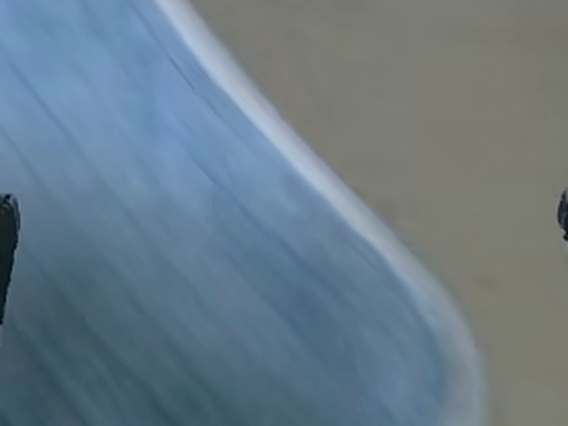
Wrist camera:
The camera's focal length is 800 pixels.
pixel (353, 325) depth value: 0.17 metres
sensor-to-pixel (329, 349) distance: 0.17 metres
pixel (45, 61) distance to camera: 0.17 metres
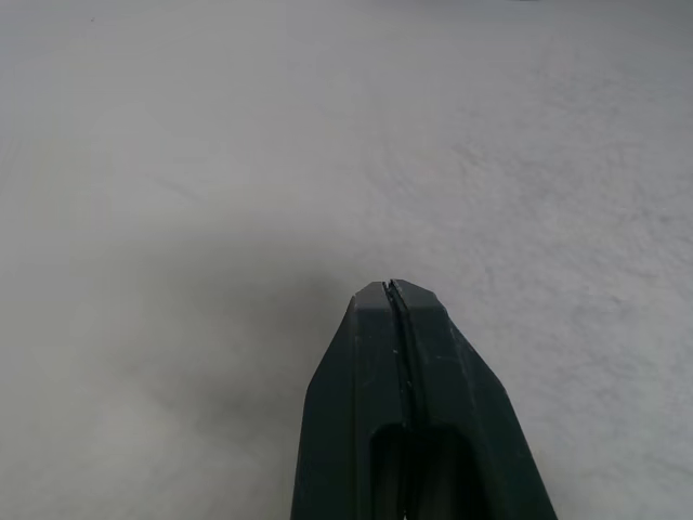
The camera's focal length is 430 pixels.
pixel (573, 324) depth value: 0.14 metres
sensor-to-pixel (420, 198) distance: 0.17 metres
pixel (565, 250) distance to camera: 0.16 metres
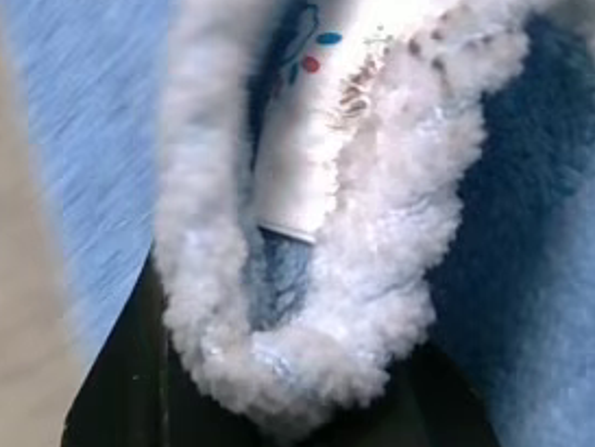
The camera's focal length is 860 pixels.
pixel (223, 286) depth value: 0.07 metres
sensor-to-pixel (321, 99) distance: 0.07 metres
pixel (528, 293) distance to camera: 0.09 metres
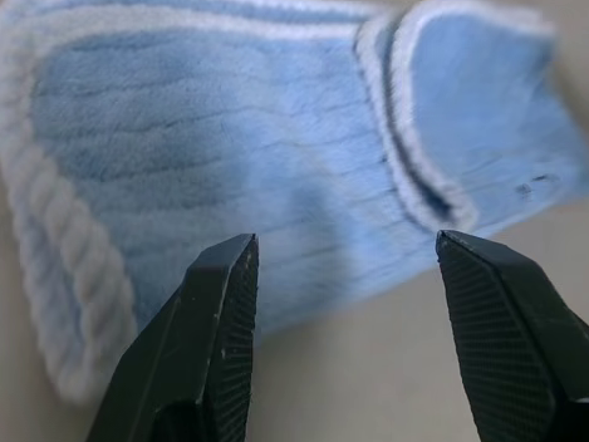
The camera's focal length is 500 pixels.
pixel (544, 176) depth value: 0.28 metres
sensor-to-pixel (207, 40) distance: 0.15 metres
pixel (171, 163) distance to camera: 0.13 metres
